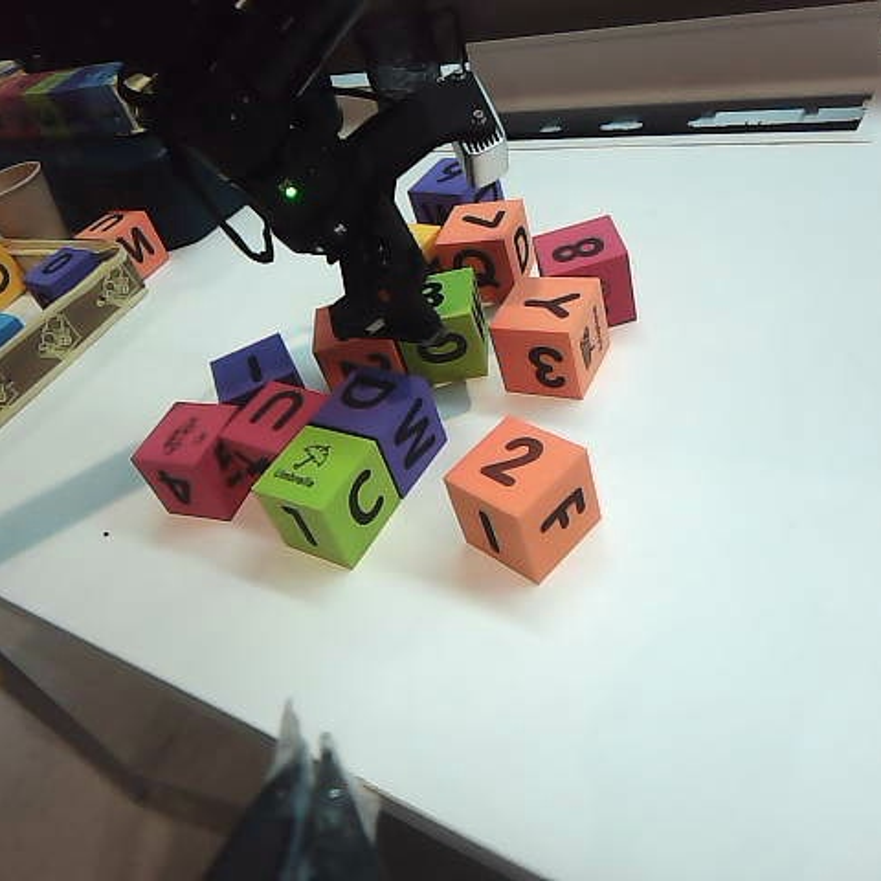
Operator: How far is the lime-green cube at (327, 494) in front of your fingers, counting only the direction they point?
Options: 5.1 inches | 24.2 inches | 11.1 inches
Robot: 11.1 inches
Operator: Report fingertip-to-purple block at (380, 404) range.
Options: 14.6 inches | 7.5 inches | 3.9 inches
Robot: 14.6 inches
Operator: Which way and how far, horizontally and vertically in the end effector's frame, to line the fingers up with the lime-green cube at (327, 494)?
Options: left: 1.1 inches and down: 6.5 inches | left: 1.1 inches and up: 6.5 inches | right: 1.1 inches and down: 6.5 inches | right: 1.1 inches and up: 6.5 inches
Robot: left: 1.1 inches and down: 6.5 inches
